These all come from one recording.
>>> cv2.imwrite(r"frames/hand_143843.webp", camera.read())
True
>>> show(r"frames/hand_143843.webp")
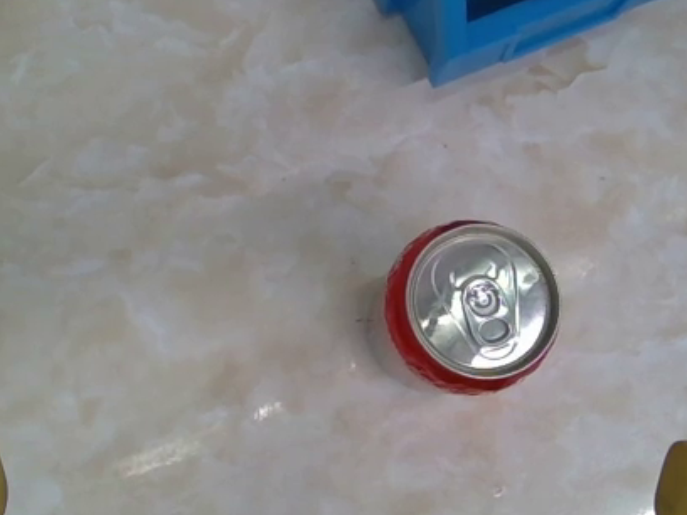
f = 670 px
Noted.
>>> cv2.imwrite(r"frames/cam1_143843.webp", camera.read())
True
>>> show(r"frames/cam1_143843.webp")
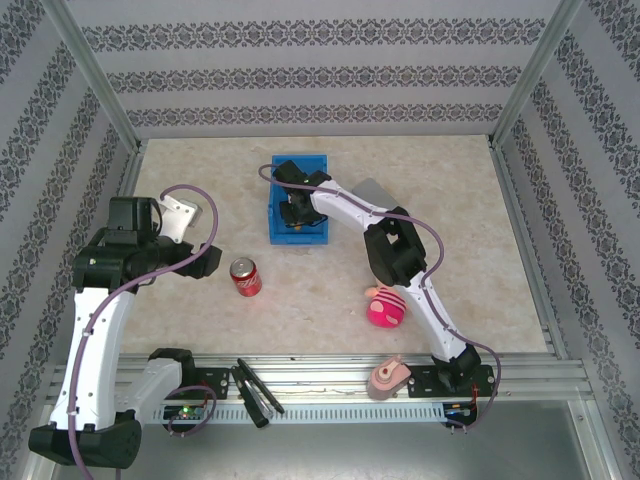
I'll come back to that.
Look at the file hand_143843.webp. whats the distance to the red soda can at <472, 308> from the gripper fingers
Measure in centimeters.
My estimate: 14.6 centimetres.
